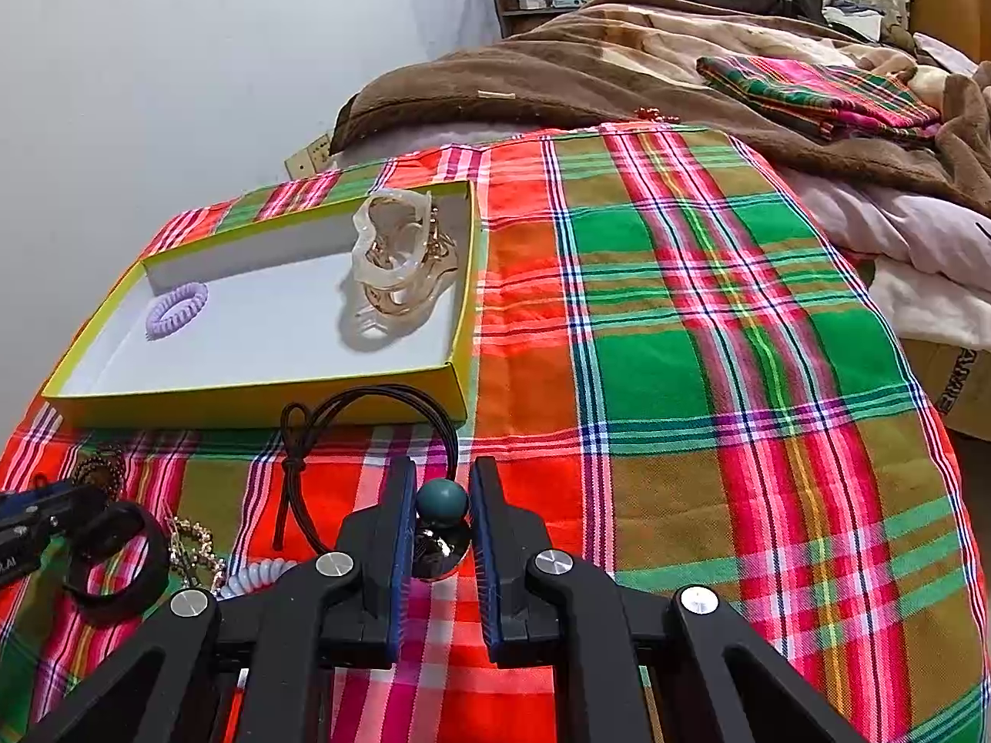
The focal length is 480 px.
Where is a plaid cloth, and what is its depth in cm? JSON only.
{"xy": [704, 405], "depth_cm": 16.4}
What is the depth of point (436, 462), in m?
0.18
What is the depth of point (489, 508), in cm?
9.8
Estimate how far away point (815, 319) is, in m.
0.17
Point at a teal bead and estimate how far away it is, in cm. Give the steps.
Location: (439, 502)
Endpoints: (441, 478), (441, 526)
Size in pixels = 526 - 478 = 48 px
Actual size ~ 1.2 cm
Depth = focal length * actual size / size in pixels = 480 * 1.2 / 48 = 12.0 cm
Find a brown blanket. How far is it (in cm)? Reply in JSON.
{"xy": [618, 57], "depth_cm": 55.9}
